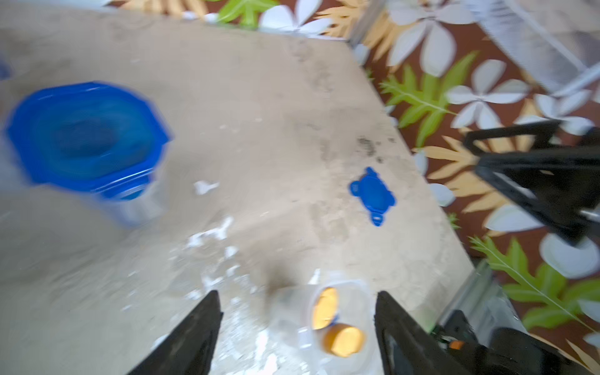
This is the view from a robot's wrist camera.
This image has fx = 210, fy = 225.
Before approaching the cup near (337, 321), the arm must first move 41 mm right and 130 mm down.
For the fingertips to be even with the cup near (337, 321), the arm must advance 74 mm.
